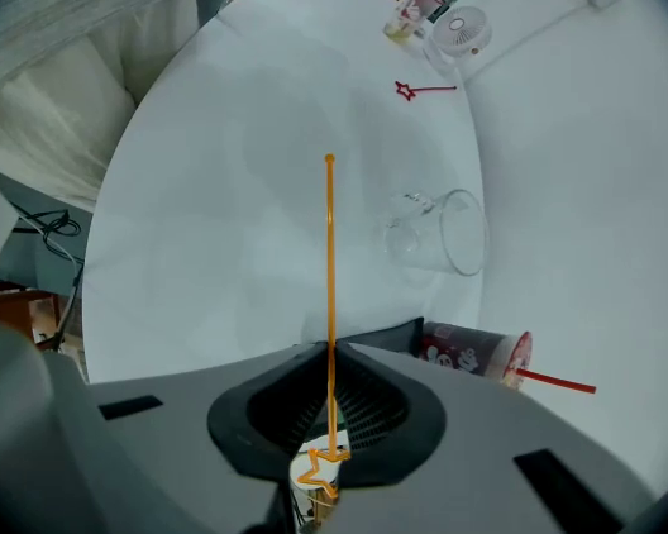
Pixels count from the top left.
Q1. Quick one: the spot at [473, 158] nearer the lens than the spot at [406, 339]? Answer yes or no.
A1. No

Q2. Quick one: the spot at [424, 173] nearer the lens than the spot at [482, 313]? Answer yes or no.
A2. Yes

Q3. Quick one: the spot at [435, 101] nearer the lens than the spot at [300, 220]? Answer yes or no.
A3. No

Q4. The spot at [179, 228] — depth in centimeters?
A4. 16.5 centimeters

